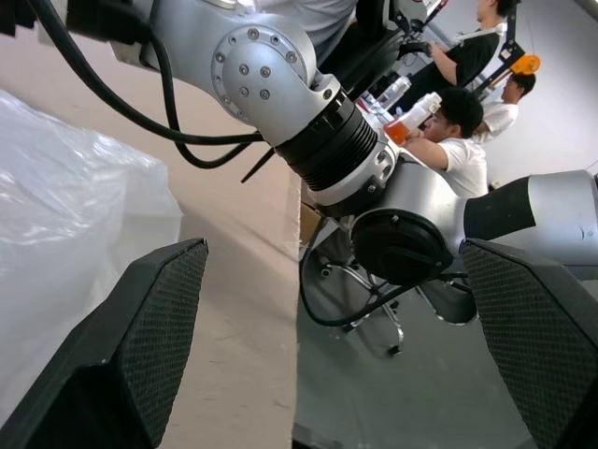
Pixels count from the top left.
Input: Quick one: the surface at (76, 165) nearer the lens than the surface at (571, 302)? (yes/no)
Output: No
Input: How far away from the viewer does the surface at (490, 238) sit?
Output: 0.227 m
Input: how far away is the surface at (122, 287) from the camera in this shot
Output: 0.072 m
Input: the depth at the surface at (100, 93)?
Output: 0.157 m
